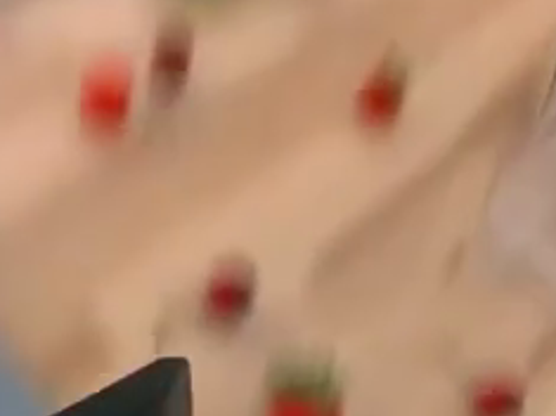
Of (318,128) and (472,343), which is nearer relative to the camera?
(472,343)

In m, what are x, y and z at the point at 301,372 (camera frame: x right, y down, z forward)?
(0.010, 0.068, 0.314)

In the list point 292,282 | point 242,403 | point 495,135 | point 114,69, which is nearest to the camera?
point 242,403

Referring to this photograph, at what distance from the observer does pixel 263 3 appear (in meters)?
0.399

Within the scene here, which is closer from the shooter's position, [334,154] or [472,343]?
[472,343]

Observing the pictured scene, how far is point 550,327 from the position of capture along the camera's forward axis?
0.345m

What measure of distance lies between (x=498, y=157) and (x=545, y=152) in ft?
0.095

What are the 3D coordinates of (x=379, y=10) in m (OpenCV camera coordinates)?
(0.055, -0.105, 0.413)

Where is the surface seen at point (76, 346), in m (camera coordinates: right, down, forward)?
(-0.077, 0.054, 0.302)

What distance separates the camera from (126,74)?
1.192 feet

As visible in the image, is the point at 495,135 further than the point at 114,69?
Yes

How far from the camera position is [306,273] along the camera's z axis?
335mm

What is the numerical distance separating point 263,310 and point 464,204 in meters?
0.116

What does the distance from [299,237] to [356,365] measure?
6.2 centimetres

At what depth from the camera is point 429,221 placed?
360 mm

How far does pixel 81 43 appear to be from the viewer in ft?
1.203

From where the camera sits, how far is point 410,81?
1.296 ft

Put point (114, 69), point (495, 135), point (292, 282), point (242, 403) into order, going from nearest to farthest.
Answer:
point (242, 403) < point (292, 282) < point (114, 69) < point (495, 135)

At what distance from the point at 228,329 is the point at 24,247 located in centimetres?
8.8

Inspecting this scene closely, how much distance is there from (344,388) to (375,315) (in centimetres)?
3.6

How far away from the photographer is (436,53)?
1.337 feet

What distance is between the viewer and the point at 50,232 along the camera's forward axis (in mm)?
322

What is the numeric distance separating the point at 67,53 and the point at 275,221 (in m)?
0.122
